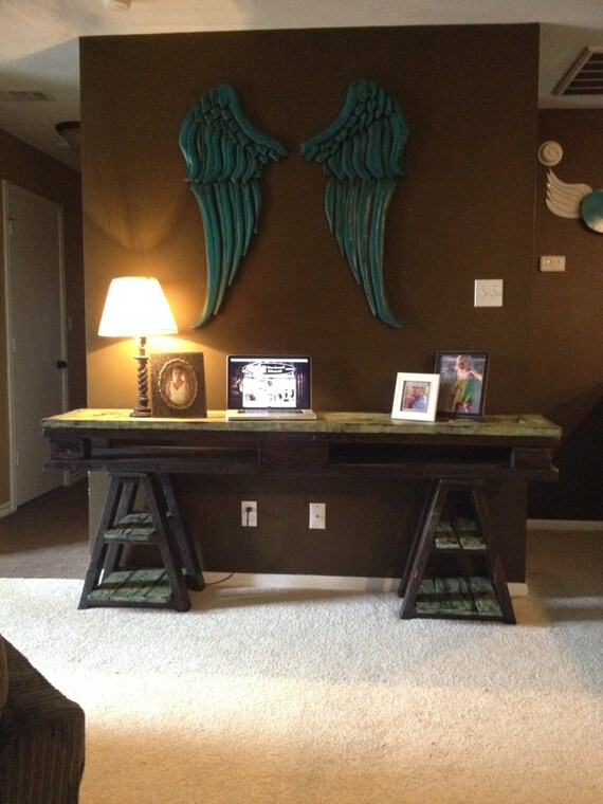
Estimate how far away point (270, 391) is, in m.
2.762
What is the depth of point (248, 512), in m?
3.004
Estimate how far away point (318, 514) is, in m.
2.982
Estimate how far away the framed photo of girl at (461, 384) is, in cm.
269.5
